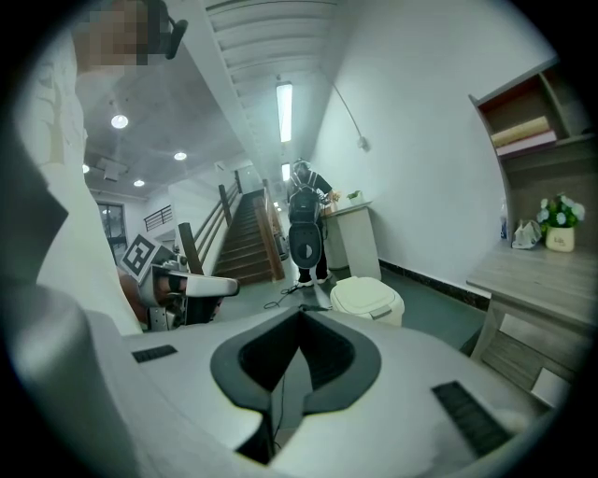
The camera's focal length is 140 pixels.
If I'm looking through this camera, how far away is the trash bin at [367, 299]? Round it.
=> 44 centimeters
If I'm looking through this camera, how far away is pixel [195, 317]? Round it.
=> 19 centimeters
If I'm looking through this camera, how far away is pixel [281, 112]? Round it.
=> 158 centimeters
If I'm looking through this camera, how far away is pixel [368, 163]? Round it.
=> 125 centimeters
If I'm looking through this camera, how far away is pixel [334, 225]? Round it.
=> 183 centimeters
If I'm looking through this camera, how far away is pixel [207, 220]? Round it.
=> 283 centimeters
